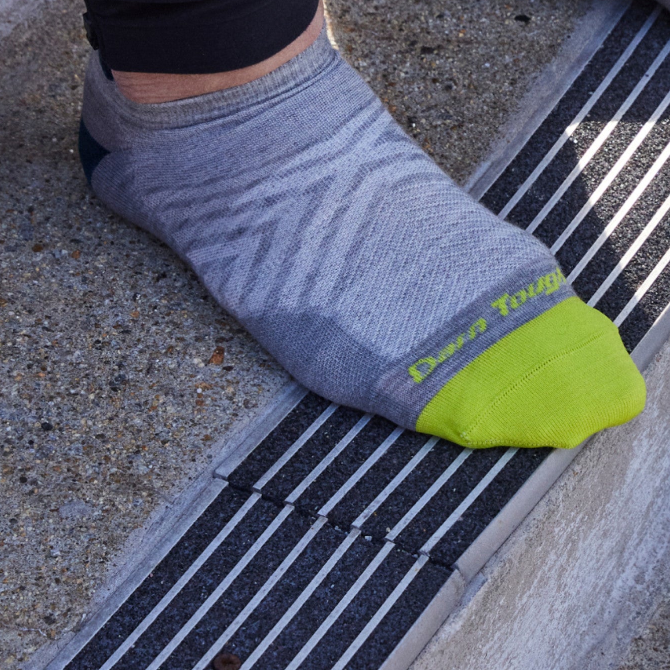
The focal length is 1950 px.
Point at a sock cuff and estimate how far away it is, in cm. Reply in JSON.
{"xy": [206, 102], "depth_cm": 74.6}
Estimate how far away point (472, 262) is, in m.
0.746
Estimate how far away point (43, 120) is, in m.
0.856
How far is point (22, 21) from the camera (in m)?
0.891
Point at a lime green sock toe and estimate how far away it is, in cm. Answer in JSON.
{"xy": [540, 385], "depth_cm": 72.5}
